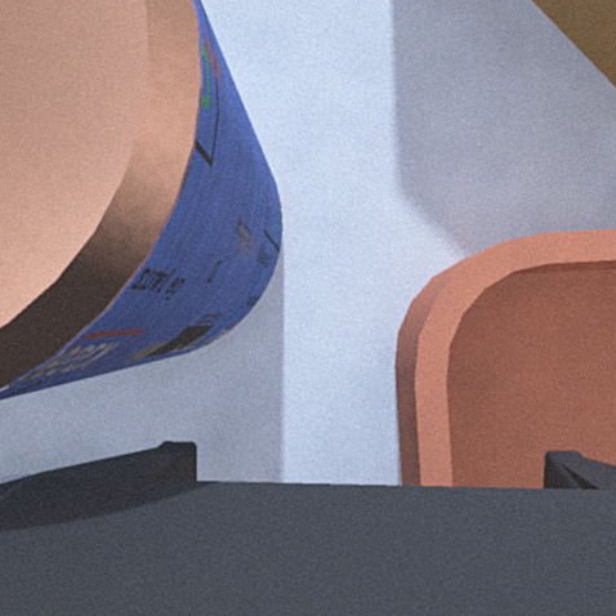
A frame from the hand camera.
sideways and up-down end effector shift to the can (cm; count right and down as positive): [-3.0, -6.4]
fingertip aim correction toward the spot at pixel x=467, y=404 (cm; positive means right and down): [2.7, -1.4]
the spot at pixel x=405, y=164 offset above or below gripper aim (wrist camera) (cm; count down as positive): -8.2
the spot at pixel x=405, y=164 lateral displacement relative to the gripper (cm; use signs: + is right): 1.0
